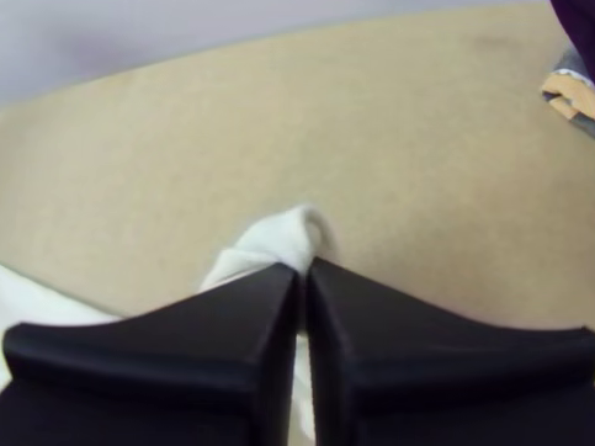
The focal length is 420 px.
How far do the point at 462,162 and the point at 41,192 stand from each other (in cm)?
31.2

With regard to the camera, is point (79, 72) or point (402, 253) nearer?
point (402, 253)

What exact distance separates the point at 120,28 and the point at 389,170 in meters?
0.360

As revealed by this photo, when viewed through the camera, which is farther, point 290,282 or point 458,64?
point 458,64

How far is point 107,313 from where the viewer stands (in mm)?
229

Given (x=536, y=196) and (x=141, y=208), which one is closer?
(x=536, y=196)

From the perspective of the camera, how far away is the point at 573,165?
181mm

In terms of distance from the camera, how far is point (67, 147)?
31.9 cm

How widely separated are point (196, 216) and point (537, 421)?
0.222 meters

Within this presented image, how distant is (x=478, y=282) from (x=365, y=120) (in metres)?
0.114

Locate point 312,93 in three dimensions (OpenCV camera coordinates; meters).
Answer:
(0.009, -0.082, 0.258)

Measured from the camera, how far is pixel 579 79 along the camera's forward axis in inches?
6.95

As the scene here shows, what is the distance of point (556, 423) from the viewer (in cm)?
3.6

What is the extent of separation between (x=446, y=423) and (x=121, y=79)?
379 millimetres

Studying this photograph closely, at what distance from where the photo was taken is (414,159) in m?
0.214

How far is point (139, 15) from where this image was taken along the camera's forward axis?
1.267ft

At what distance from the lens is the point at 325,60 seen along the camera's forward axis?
0.881ft

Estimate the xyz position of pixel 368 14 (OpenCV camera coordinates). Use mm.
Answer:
(69, -198, 365)

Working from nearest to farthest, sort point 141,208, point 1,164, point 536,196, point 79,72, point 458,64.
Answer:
point 536,196 < point 458,64 < point 141,208 < point 1,164 < point 79,72

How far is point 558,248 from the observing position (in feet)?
0.550

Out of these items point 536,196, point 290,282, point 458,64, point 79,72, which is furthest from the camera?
point 79,72

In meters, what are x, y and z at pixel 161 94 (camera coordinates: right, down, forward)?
(-0.107, -0.098, 0.309)

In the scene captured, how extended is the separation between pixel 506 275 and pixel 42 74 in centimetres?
57.3
